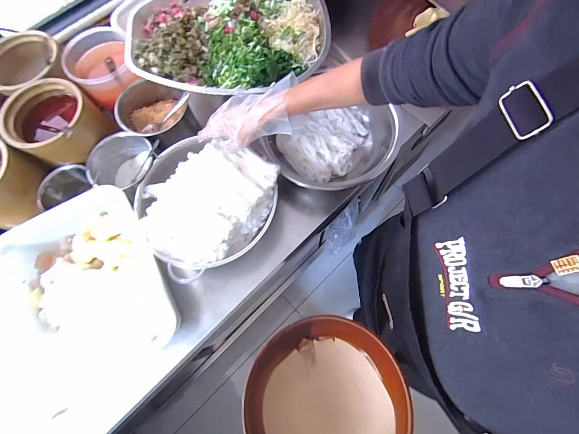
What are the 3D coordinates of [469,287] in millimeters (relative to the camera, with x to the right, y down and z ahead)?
(131, 51, 210)

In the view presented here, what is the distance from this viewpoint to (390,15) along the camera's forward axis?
0.843m

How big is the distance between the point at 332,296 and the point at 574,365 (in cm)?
127.9

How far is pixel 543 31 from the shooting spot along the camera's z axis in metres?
0.166

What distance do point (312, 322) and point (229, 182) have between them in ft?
1.017

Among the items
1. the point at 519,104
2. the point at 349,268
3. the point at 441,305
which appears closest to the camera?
the point at 519,104

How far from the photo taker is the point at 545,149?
157 mm

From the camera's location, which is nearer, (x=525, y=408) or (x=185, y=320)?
(x=525, y=408)

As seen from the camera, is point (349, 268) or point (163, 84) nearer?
point (163, 84)

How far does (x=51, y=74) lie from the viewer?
2.007 feet

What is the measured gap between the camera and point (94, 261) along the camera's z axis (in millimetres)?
599

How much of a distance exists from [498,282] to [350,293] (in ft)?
4.114

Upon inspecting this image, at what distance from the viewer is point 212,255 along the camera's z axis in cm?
55.0

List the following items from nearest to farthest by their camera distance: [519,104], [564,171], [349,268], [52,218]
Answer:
[564,171]
[519,104]
[52,218]
[349,268]

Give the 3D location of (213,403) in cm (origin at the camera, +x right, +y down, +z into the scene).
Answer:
(-35.9, 88.7, 143.2)

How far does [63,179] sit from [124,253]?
199mm

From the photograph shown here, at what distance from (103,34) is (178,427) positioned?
58.91 inches

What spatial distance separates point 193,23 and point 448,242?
723mm

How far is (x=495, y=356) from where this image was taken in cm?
19.0

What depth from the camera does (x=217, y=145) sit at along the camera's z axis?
61.9 centimetres

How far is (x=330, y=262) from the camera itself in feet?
4.553

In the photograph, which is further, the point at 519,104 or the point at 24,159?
the point at 24,159

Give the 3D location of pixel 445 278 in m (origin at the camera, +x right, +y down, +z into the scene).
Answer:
(0.126, 0.050, 0.236)
